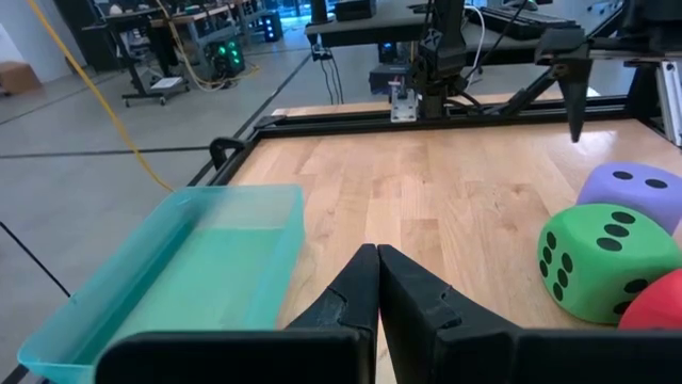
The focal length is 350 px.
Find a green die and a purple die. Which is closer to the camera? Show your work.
Green die: at (607, 251), depth ≈ 27.1 cm
Purple die: at (635, 186), depth ≈ 33.1 cm
Comparison: 27.1 < 33.1
Answer: green die
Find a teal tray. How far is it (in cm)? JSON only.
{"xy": [195, 275], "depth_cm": 41.5}
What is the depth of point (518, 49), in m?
0.89
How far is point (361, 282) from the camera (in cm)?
7.8
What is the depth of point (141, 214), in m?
2.05
